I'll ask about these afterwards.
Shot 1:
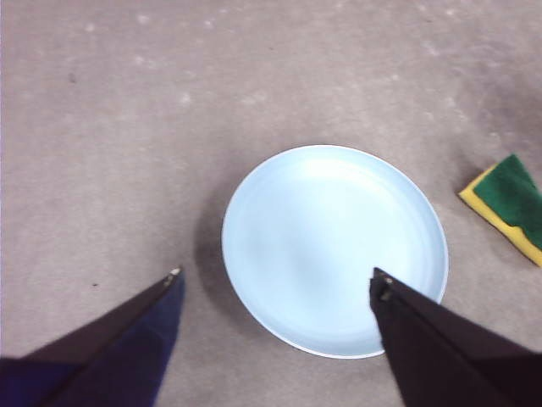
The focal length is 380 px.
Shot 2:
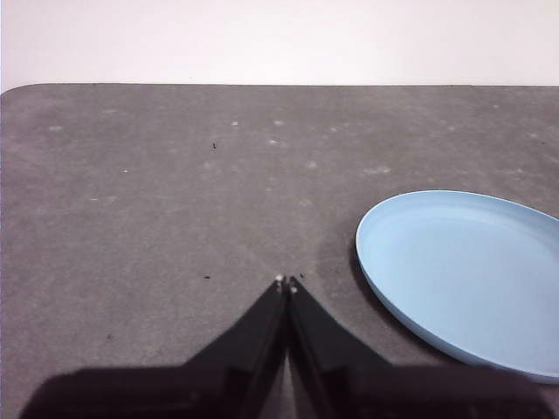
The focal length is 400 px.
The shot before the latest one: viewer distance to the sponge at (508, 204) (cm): 37.6
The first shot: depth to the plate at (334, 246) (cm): 36.9
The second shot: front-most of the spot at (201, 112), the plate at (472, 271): plate at (472, 271)
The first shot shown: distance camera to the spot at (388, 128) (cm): 44.6
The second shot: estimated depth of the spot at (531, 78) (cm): 82.8
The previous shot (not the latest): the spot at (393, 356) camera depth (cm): 11.4
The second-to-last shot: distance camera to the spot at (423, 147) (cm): 43.8
